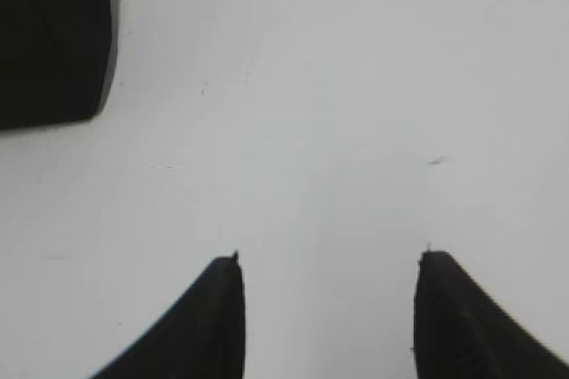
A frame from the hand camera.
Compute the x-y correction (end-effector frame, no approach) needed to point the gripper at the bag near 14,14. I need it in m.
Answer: Left: 0.172 m; up: 0.014 m.
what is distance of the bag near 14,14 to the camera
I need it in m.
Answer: 0.342 m.
